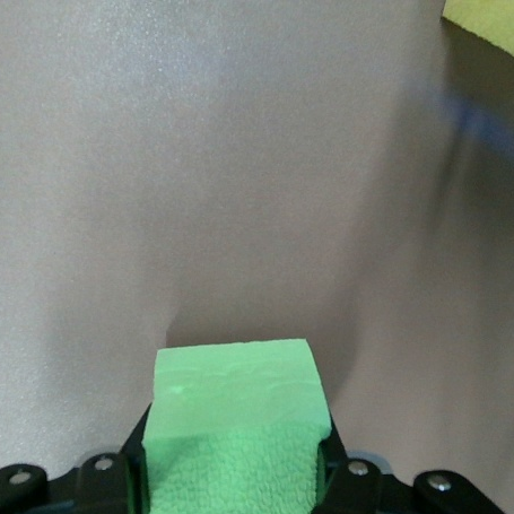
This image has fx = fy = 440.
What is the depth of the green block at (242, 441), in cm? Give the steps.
Physical span ~ 5.2 cm
Endpoints: (144, 441), (320, 441)
Apparent span = 320 - 144 = 176 px
Distance = focal length * physical span / apparent span = 440 * 5.2 / 176 = 13.0 cm
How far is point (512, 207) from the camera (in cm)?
20.0
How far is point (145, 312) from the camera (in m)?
0.18
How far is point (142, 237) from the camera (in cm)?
17.4
